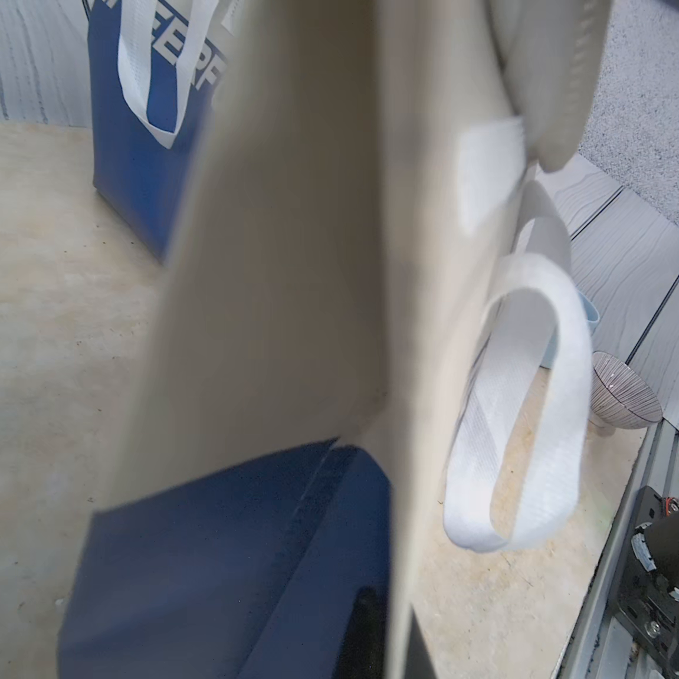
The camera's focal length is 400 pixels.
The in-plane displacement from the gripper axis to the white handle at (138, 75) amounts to 16.5 cm left and 13.9 cm up.
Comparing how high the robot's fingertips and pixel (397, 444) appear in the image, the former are lower.
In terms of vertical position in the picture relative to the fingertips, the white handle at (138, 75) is further up.
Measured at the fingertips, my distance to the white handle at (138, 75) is 35.2 cm.
